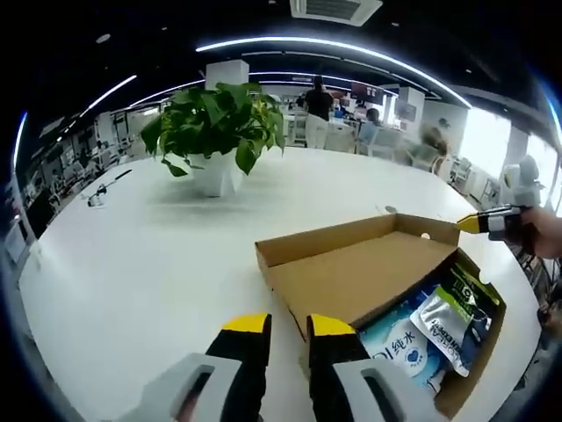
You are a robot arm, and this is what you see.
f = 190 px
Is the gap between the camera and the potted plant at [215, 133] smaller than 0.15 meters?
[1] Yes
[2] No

2

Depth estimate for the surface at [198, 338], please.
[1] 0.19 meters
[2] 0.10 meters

1

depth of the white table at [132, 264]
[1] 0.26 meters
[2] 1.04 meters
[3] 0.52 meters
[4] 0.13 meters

1

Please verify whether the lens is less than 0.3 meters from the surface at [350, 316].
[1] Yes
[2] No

1

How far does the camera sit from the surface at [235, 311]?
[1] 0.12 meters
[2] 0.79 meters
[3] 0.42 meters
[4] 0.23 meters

4

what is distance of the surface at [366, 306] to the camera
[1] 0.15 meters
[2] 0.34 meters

1

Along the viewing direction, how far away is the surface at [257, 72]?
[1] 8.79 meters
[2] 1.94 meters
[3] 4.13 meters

3

